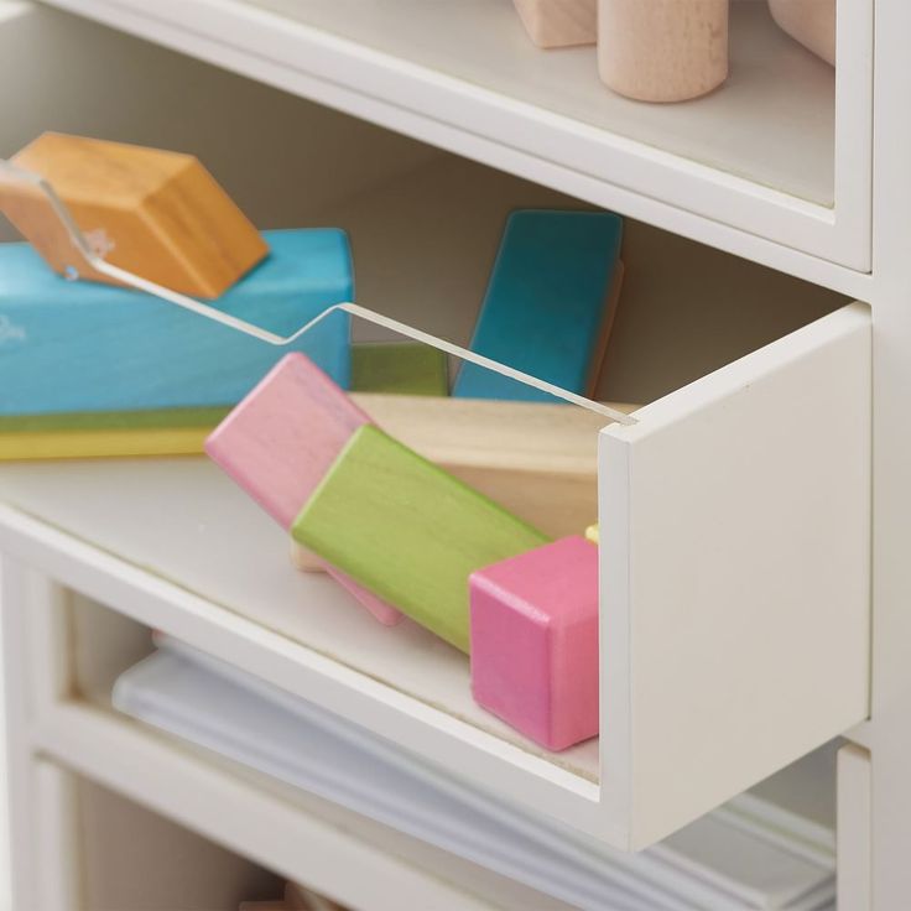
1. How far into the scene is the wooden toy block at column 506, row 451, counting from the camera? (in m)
0.711 metres.
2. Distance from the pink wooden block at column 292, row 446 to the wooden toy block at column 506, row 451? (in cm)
5.2 centimetres.
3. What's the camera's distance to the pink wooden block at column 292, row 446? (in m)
0.721 metres.
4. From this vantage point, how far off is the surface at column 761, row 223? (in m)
0.640 metres.
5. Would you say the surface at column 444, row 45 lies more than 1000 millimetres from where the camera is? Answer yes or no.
No.
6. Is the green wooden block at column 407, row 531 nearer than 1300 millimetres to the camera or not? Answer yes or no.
Yes.
